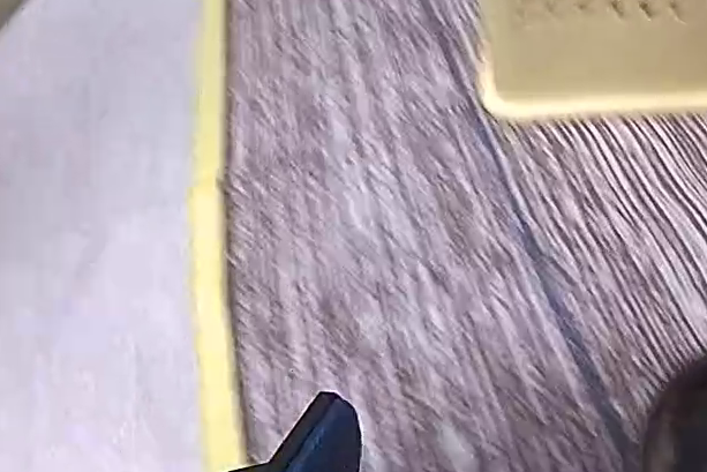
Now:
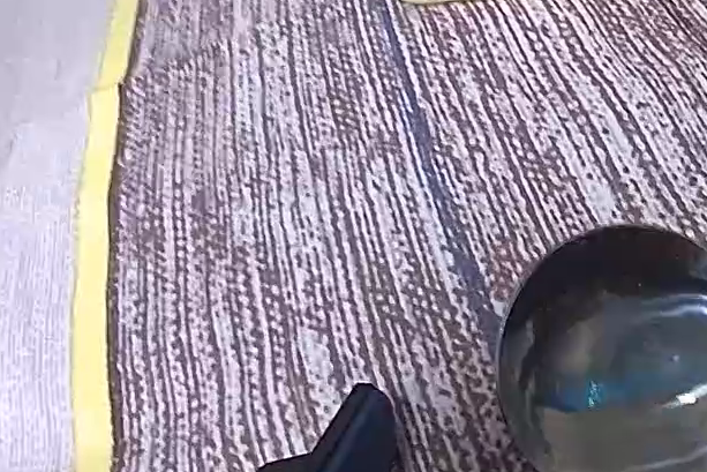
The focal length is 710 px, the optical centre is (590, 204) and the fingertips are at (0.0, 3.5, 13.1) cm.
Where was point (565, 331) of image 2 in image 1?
[682, 434]
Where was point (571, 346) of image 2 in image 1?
[688, 445]
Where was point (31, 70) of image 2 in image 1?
[117, 157]
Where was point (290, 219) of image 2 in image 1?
[418, 327]
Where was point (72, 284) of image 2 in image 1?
[197, 377]
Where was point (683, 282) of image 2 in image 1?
out of view
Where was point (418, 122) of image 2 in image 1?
[528, 240]
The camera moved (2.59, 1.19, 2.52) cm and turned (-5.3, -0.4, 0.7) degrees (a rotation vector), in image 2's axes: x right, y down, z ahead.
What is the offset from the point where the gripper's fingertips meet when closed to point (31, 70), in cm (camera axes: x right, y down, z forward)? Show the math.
In image 1: (117, 157)
Lens distortion: too large to triangulate
Depth by eye ~ 18.9 cm
Right of the camera ~ -19.7 cm
Down from the camera ~ -4.7 cm
Offset = (right, down, depth) - fingertips = (-19.7, -4.7, 18.9) - (0.0, 3.5, 13.1) = (-19.7, -8.2, 5.8) cm
Between the fingers? no
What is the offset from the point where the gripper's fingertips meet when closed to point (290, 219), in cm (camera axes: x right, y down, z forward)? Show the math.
In image 1: (418, 327)
Lens distortion: too large to triangulate
Depth by eye ~ 15.0 cm
Right of the camera ~ -6.8 cm
Down from the camera ~ 0.3 cm
Offset = (right, down, depth) - fingertips = (-6.8, 0.3, 15.0) - (0.0, 3.5, 13.1) = (-6.8, -3.2, 1.9) cm
Between the fingers? no
